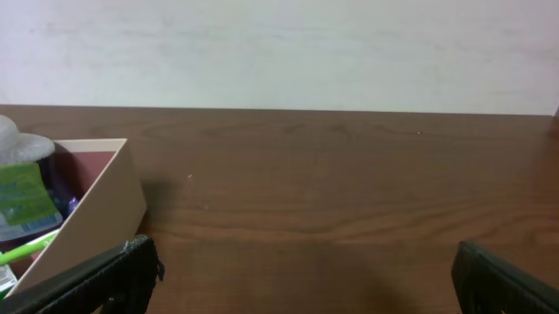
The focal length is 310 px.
How far to the left or right of where the gripper is pointing is the green label in cm? Roughly is fine.

left: 25 centimetres

The green label: still ahead of the fingertips after they advance 9 centimetres in the direction they face? (Y/N)

Y

